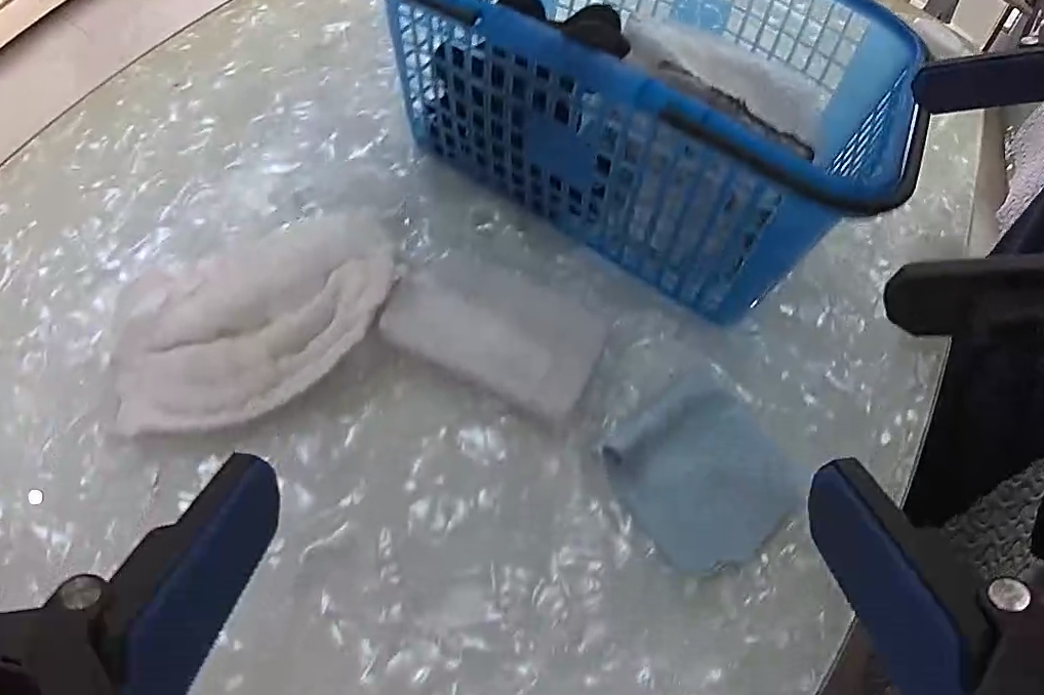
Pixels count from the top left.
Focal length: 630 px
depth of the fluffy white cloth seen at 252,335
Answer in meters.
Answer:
0.255 meters
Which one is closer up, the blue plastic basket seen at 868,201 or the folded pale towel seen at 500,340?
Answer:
the blue plastic basket
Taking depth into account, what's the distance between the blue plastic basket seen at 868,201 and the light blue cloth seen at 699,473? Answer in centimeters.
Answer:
12.7 centimeters
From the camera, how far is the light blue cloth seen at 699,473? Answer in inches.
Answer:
9.5 inches
